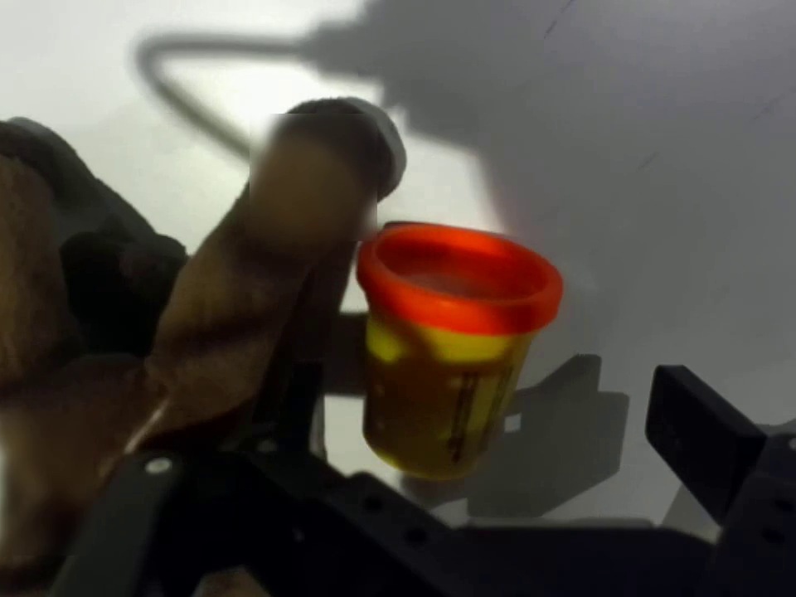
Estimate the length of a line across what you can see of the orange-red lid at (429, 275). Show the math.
True size ≈ 5.0 cm
Opposite edges: (357, 264), (561, 296)
Size in the image = √((561 − 357)² + (296 − 264)²) = 206 px
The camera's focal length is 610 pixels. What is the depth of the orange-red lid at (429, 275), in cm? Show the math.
Depth = focal length × true size / size in the image = 610 × 5.0 / 206 = 14.8 cm
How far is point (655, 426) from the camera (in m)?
0.157
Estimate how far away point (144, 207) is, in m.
0.185
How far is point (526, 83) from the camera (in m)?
0.166
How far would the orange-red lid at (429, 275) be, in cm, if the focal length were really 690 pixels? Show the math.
Depth = focal length × true size / size in the image = 690 × 5.0 / 206 = 16.7 cm
